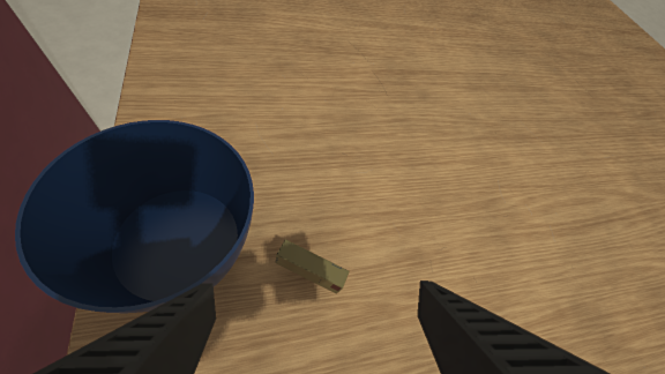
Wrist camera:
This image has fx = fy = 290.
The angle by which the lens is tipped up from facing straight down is 32 degrees.
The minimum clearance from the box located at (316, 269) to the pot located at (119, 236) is 27 mm.
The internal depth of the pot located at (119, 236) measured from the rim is 76 mm.
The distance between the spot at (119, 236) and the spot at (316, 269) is 161 mm.
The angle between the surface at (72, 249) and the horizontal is 79 degrees.
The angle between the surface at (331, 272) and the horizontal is 0 degrees.
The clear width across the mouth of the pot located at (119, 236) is 122 mm.
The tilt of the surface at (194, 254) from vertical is 90 degrees.
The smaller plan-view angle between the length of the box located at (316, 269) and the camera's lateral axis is 23 degrees.
